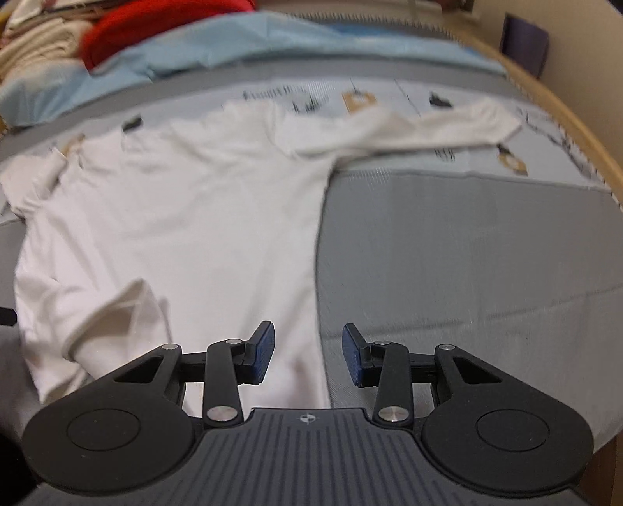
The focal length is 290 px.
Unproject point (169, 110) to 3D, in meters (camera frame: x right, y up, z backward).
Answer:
(-0.256, 0.276, -0.441)

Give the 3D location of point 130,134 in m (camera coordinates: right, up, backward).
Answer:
(-0.311, 0.220, -0.405)

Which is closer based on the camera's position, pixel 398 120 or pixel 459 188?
pixel 459 188

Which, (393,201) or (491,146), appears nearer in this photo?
(393,201)

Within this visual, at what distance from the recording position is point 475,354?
21.4 centimetres

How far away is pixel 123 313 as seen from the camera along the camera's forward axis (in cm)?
18.5

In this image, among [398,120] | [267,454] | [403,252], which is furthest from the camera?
[398,120]

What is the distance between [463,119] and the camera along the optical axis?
0.427m

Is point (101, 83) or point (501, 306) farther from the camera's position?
point (101, 83)

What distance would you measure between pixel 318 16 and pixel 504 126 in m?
0.901

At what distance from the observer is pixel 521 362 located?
0.206 m

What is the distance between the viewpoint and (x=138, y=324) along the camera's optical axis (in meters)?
0.187

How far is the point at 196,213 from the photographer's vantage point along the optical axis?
0.293 metres

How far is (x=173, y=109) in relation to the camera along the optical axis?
443 mm

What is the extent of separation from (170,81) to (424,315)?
0.697 m

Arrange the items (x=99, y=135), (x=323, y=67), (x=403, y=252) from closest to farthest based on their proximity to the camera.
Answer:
(x=403, y=252), (x=99, y=135), (x=323, y=67)

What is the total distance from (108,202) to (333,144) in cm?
30.8

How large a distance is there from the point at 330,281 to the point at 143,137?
39.3 cm

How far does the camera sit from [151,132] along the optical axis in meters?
0.402

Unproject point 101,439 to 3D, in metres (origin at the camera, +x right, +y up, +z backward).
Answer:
(-0.042, -0.037, -0.040)

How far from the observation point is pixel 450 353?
0.271 ft

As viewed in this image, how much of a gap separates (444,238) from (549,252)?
160mm

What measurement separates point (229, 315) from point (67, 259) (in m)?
0.221
